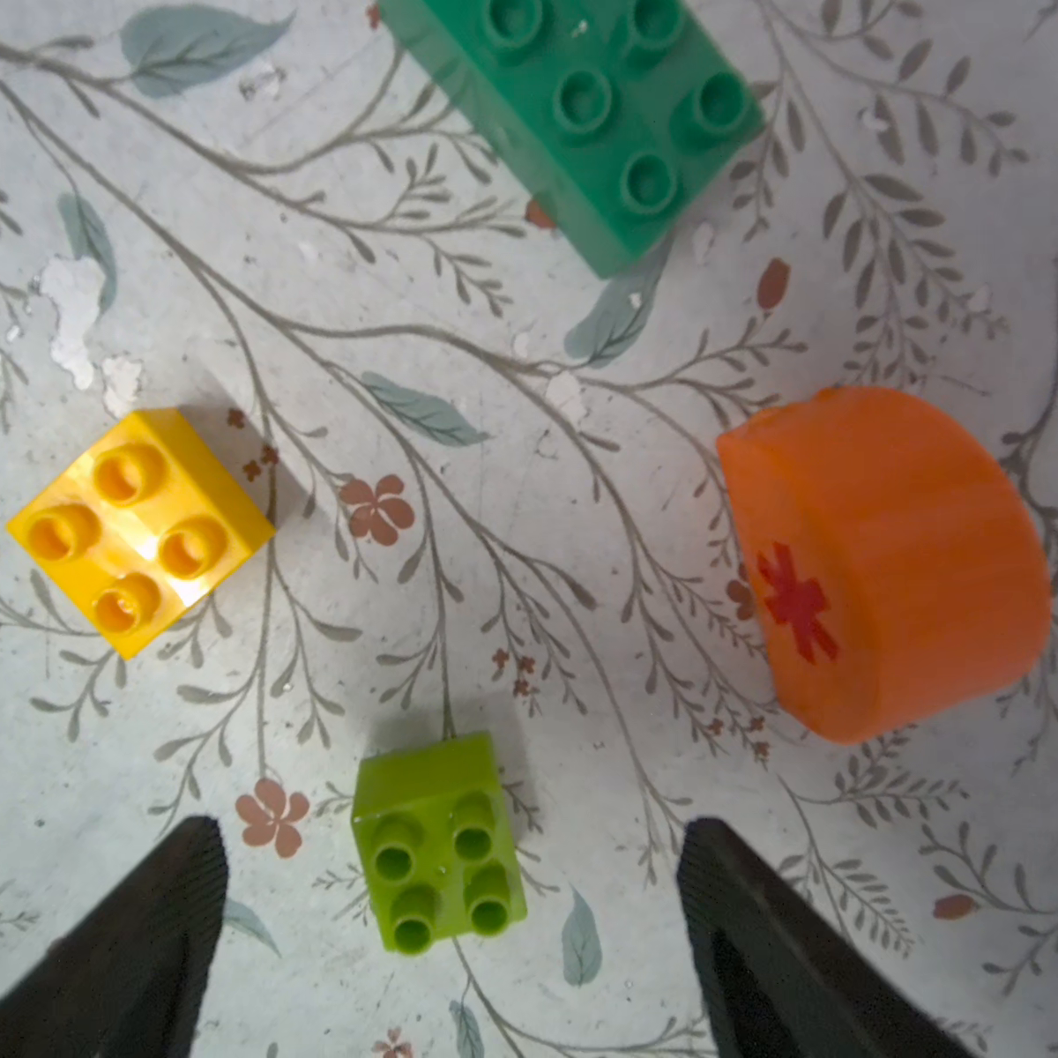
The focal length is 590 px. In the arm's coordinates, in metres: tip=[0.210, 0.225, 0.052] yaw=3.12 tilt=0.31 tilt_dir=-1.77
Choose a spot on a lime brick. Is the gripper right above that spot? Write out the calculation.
Lime brick: at (435, 843)
Spot straight below the gripper: (444, 717)
Gap right in the picture: about -0.003 m
Gap up in the picture: about -0.017 m
Picture right, in the arm's axes = (cos(yaw), sin(yaw)) = (cos(3.12), sin(3.12)) = (-1.000, 0.022)
Picture up, in the arm's axes = (-sin(yaw), cos(yaw)) = (-0.022, -1.000)
Move = gap right * picture right + gap up * picture up = -0.003 * (-1.000, 0.022) + (-0.017) * (-0.022, -1.000) = (0.003, 0.017) m
Target = tip + move = (0.210, 0.225) + (0.003, 0.017) = (0.213, 0.242) m
Length of the move = sqrt(0.003^2 + 0.017^2) = 0.017 m
Lined up (within 0.02 m)? 0.017 < 0.02, so yes
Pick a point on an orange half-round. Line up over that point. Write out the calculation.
Orange half-round: at (893, 559)
Spot straight below the gripper: (444, 717)
Gap right in the picture: about 0.074 m
Gap up in the picture: about 0.044 m
Picture right, in the arm's axes = (cos(yaw), sin(yaw)) = (cos(3.12), sin(3.12)) = (-1.000, 0.022)
Picture up, in the arm's axes = (-sin(yaw), cos(yaw)) = (-0.022, -1.000)
Move = gap right * picture right + gap up * picture up = 0.074 * (-1.000, 0.022) + 0.044 * (-0.022, -1.000) = (-0.075, -0.042) m
Target = tip + move = (0.210, 0.225) + (-0.075, -0.042) = (0.135, 0.183) m
Length of the move = sqrt((-0.075)^2 + (-0.042)^2) = 0.086 m
Lined up already (within 0.02 m)? 0.086 >= 0.02, so no
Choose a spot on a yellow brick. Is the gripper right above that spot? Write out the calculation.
Yellow brick: at (140, 531)
Spot straight below the gripper: (444, 717)
Gap right in the picture: about -0.056 m
Gap up in the picture: about 0.046 m
Picture right, in the arm's axes = (cos(yaw), sin(yaw)) = (cos(3.12), sin(3.12)) = (-1.000, 0.022)
Picture up, in the arm's axes = (-sin(yaw), cos(yaw)) = (-0.022, -1.000)
Move = gap right * picture right + gap up * picture up = -0.056 * (-1.000, 0.022) + 0.046 * (-0.022, -1.000) = (0.055, -0.047) m
Target = tip + move = (0.210, 0.225) + (0.055, -0.047) = (0.265, 0.178) m
Length of the move = sqrt(0.055^2 + (-0.047)^2) = 0.072 m
Lined up (within 0.02 m)? 0.072 >= 0.02, so no
